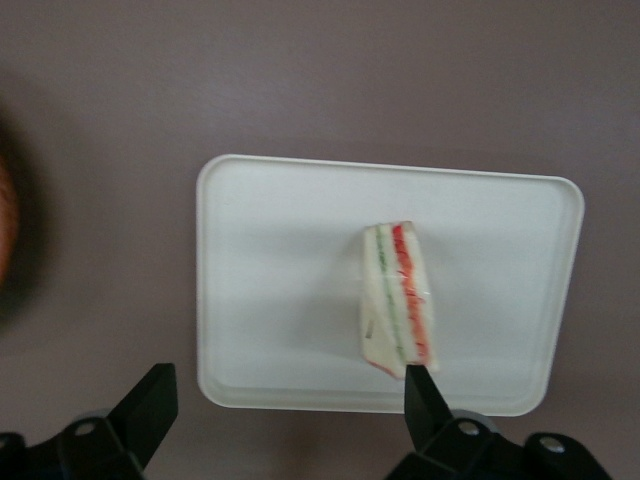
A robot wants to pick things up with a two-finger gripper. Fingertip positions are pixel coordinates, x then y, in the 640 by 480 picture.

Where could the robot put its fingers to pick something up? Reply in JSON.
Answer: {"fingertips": [[355, 342], [449, 318]]}

